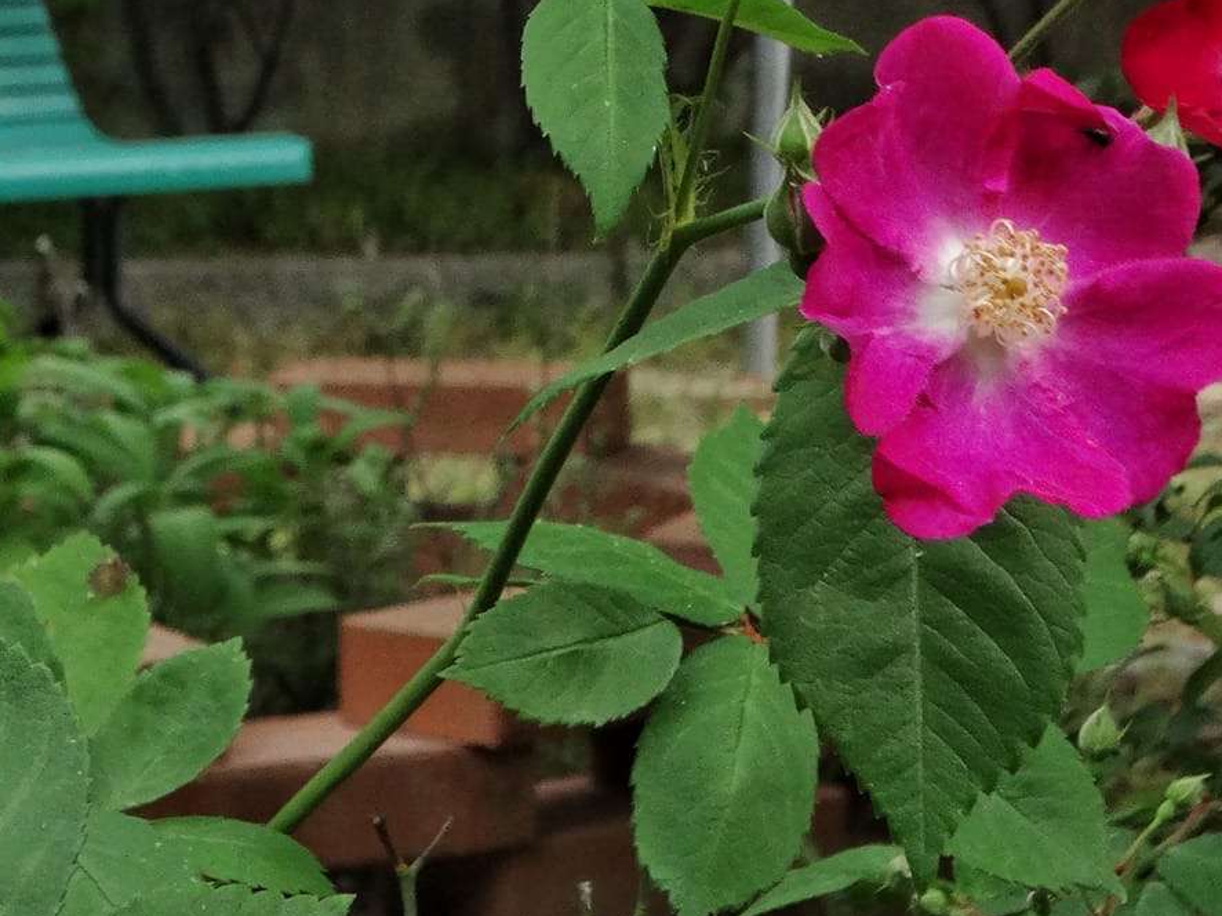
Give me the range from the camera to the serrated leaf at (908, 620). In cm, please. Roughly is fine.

60

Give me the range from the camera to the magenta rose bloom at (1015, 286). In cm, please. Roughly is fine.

60

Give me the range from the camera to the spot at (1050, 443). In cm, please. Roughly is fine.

60

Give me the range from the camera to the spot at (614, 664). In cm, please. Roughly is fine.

72

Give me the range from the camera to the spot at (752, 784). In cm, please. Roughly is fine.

71

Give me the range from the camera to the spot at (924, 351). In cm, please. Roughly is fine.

59

